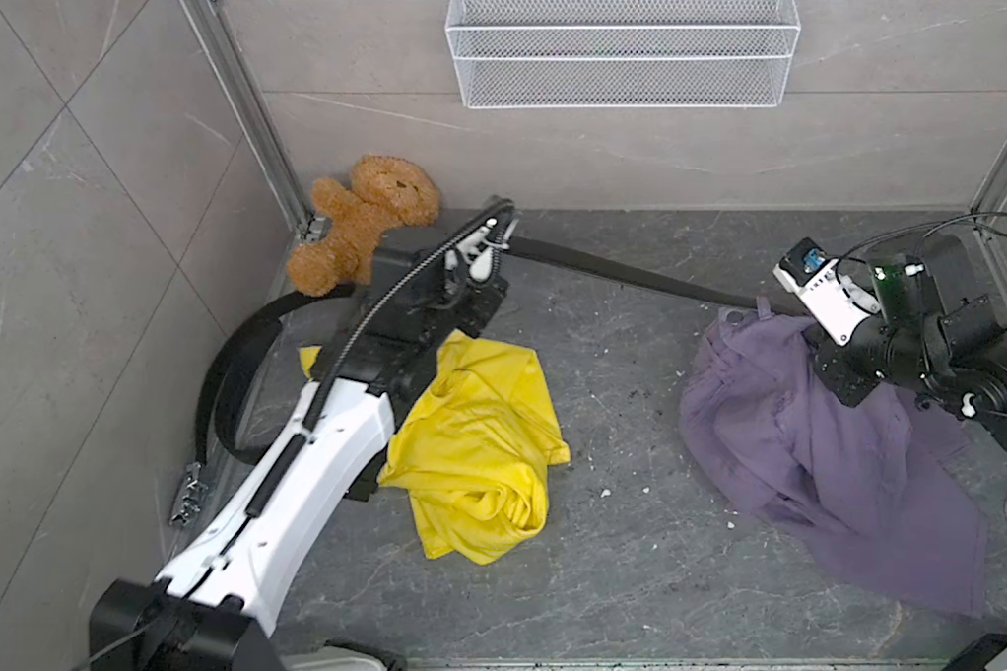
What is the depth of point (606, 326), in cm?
109.0
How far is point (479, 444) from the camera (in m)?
0.872
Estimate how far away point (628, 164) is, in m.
1.190
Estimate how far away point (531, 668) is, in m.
0.806
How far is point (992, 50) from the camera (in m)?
1.039
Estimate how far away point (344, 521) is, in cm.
88.9
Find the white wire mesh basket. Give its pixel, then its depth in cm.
(571, 29), 99.1 cm
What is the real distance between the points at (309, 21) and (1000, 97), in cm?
102.2
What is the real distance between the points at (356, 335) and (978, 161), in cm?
106.2
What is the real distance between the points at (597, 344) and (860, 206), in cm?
54.0
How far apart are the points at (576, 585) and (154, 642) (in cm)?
49.8
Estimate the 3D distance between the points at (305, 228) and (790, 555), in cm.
93.3
